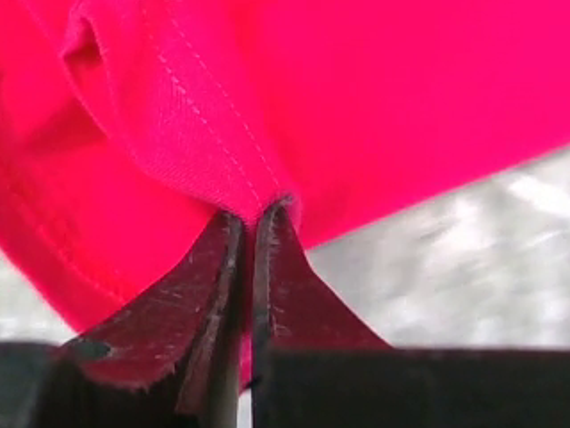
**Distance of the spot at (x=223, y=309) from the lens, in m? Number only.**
0.094

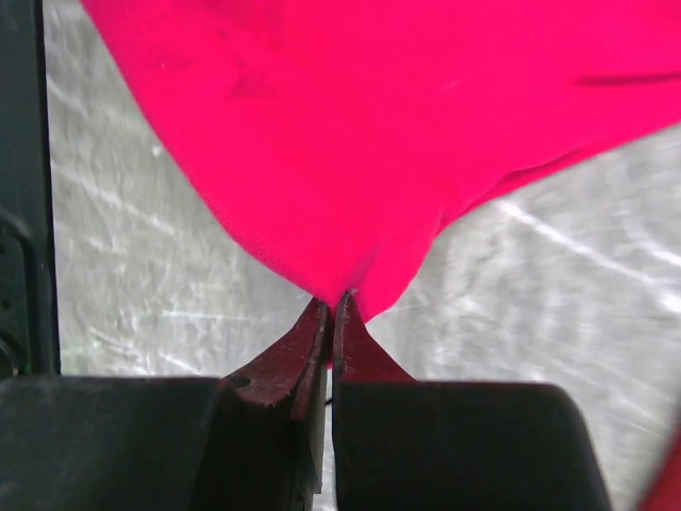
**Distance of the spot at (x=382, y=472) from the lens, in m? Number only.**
0.029

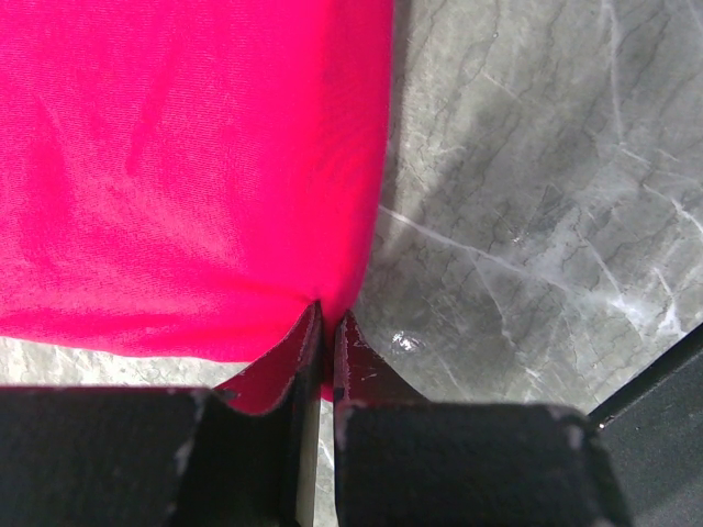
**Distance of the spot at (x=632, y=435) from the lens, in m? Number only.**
0.140

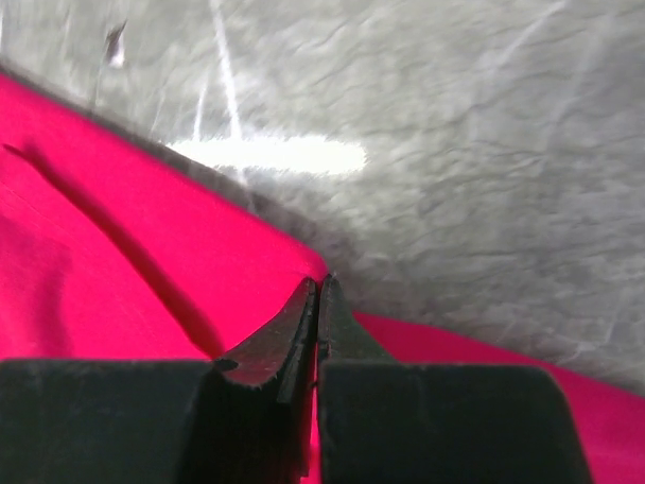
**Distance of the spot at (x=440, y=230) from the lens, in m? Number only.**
0.150

